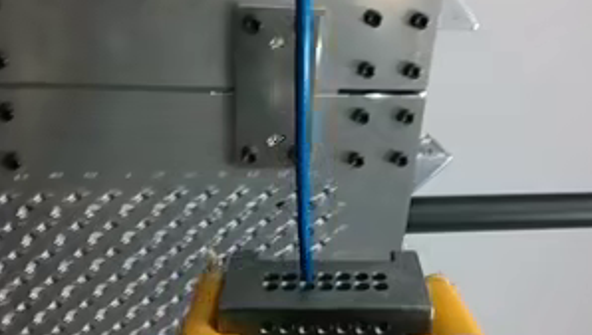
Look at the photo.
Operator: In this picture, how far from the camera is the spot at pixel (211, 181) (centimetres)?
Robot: approximately 39.0 centimetres
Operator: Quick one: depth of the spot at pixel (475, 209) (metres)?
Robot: approximately 0.470 metres
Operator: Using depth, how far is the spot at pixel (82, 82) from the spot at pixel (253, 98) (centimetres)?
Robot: approximately 9.8 centimetres
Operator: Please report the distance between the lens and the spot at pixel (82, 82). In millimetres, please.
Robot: approximately 355 millimetres
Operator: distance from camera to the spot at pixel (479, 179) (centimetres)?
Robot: approximately 47.0 centimetres
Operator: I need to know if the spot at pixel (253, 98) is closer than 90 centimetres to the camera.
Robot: yes
